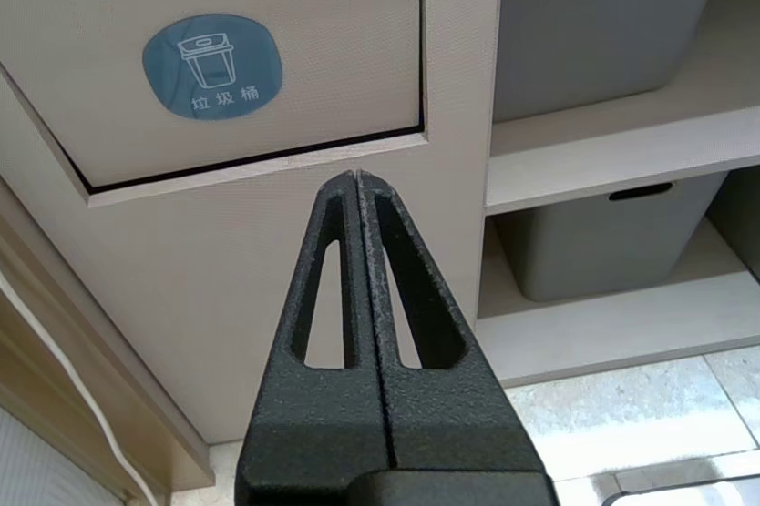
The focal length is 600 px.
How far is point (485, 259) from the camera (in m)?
1.052
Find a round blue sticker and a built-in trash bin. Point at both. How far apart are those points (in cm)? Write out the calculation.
Round blue sticker: at (212, 65), depth ≈ 44.2 cm
Built-in trash bin: at (597, 245), depth ≈ 85.1 cm
Difference across the image ≈ 50.8 cm
Depth difference = 85.1 - 44.2 = 40.9 cm
Distance = sqrt(difference across the image^2 + depth difference^2) = sqrt(50.8^2 + 40.9^2) = 65.2 cm
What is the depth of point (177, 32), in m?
0.414
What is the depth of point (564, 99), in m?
0.659
